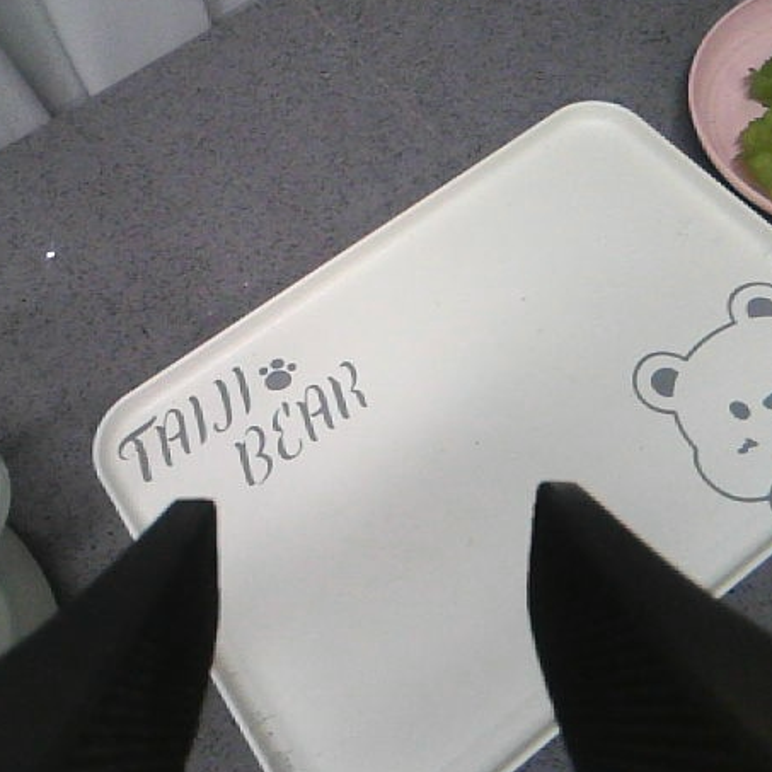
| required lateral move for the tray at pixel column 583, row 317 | right |
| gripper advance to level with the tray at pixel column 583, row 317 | 34 cm |
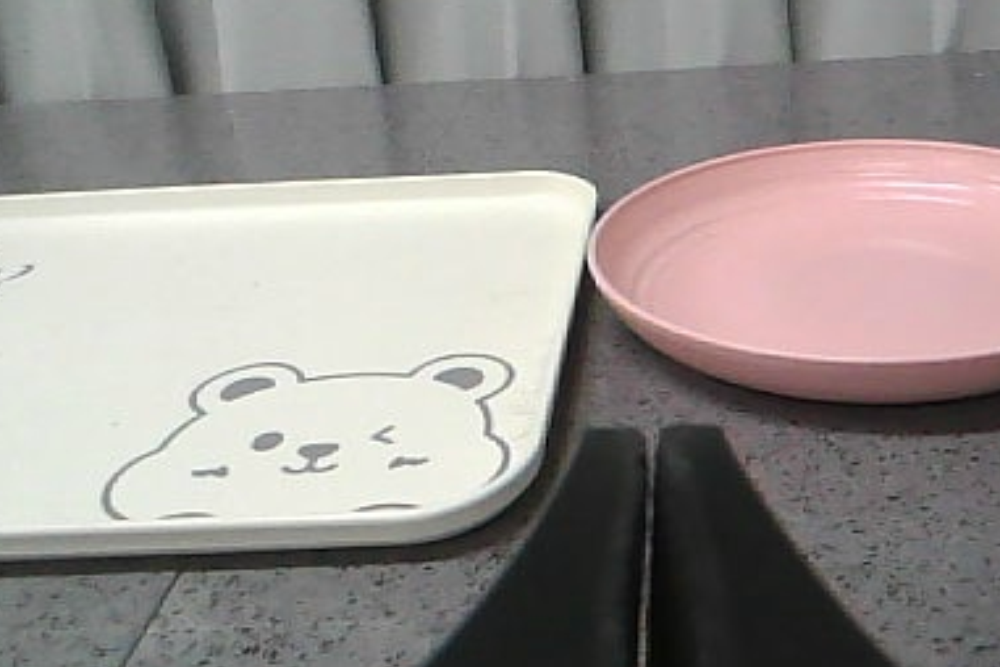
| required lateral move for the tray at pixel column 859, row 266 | right |
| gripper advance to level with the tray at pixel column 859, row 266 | 34 cm |
